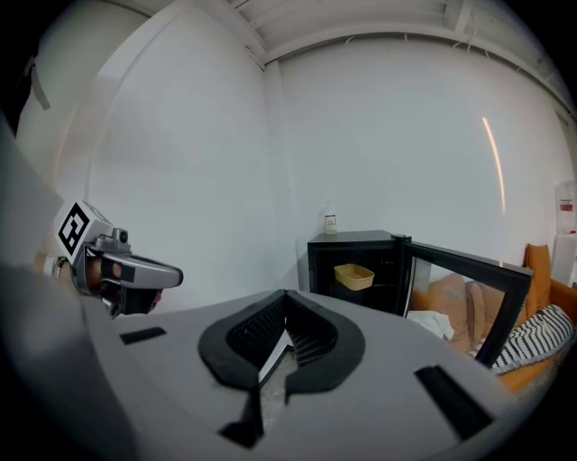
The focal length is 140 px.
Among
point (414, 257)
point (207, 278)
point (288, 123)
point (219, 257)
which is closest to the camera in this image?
point (414, 257)

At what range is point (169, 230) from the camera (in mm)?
365

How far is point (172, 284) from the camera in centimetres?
13.5

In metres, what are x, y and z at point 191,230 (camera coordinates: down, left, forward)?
(0.016, 0.359, 0.442)

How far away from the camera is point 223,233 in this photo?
57.2 cm

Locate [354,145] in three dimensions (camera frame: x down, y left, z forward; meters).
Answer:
(-0.514, -0.416, 0.738)

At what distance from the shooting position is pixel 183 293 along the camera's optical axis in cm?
38.2

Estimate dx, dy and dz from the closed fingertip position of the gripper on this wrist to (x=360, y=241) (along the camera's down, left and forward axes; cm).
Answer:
(0.3, -27.1, 36.3)

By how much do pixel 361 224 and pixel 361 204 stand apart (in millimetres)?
120

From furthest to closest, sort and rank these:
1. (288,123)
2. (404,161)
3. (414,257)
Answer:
(288,123) → (404,161) → (414,257)

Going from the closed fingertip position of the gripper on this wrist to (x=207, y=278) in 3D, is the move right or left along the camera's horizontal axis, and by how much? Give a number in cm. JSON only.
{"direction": "left", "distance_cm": 31.8}

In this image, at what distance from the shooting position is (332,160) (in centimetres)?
80.6

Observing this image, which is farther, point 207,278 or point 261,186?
point 261,186

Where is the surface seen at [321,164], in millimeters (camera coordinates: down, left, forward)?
(-410, -214, 837)

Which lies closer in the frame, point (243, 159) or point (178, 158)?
point (178, 158)

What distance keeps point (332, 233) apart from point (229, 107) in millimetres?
932

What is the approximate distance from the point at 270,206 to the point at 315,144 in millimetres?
530

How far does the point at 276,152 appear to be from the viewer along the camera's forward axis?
35.53 inches

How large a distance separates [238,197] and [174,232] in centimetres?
35.7

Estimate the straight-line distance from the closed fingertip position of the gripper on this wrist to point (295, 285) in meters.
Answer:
0.889

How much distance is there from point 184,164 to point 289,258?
0.788 meters

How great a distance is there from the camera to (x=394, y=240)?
0.421 m

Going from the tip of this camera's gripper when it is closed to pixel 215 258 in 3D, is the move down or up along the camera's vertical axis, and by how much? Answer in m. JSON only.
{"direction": "down", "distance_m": 0.083}

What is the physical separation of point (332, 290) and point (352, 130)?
37.62 inches

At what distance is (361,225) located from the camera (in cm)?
77.1

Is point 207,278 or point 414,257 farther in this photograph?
point 207,278

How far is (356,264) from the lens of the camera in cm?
57.7
